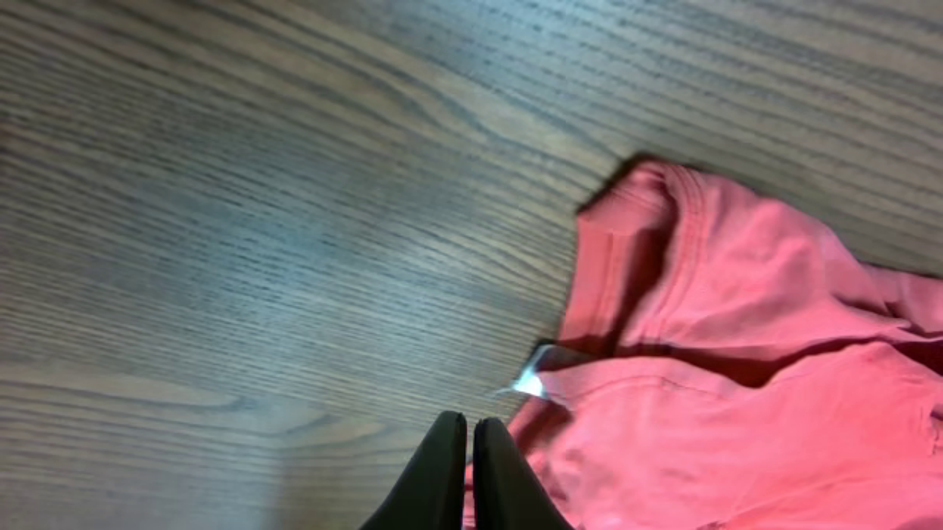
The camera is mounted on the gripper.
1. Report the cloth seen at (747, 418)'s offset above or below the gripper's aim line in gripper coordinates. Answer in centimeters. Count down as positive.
12.1
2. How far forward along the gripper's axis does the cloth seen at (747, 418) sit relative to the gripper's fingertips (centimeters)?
13.1
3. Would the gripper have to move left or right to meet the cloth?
right
